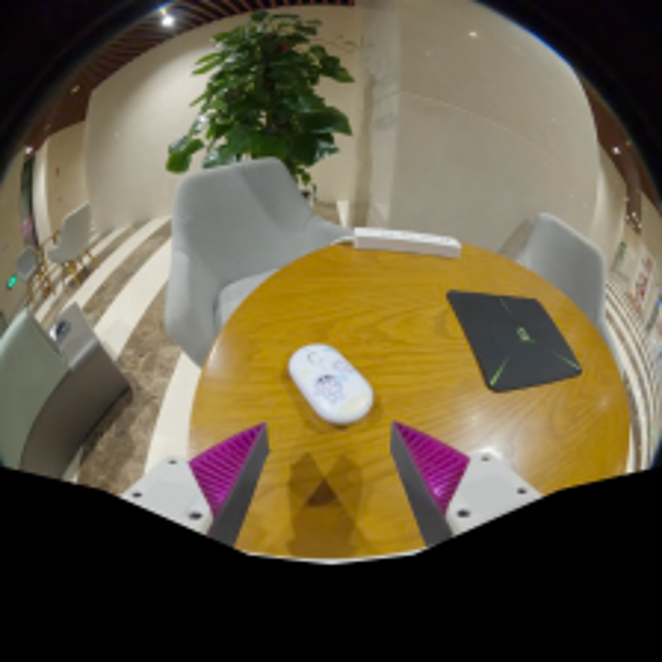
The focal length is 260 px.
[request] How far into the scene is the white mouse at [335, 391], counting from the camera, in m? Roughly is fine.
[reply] Close to 0.24 meters.
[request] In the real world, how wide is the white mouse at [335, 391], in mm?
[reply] Best guess: 56 millimeters.
